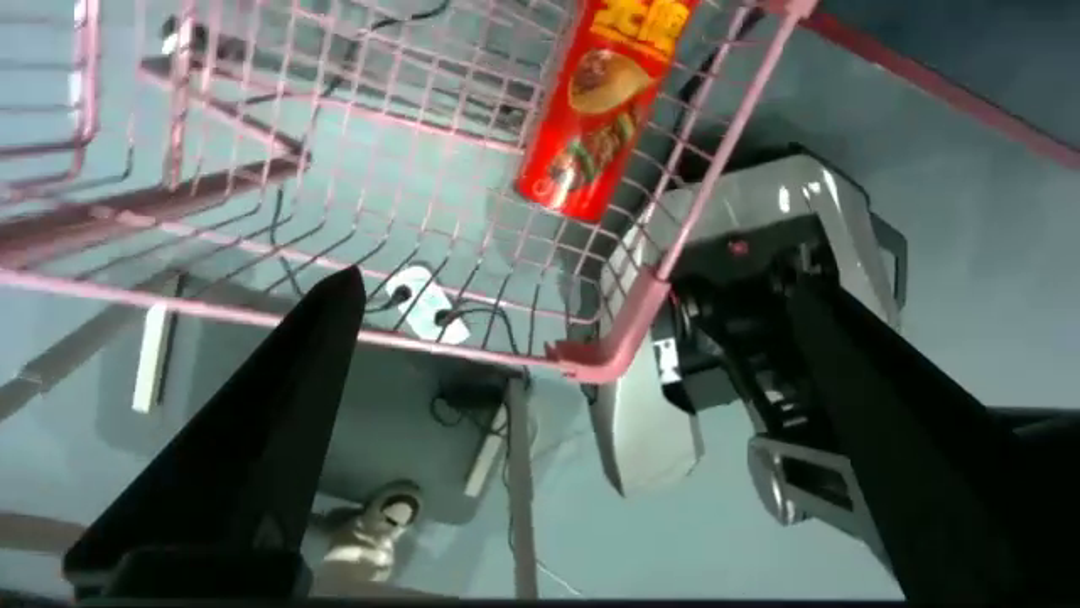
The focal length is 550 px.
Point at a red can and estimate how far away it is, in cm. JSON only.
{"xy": [620, 53], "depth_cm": 31.4}
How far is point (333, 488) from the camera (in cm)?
126.2
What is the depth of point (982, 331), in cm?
118.6
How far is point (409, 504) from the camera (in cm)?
126.4
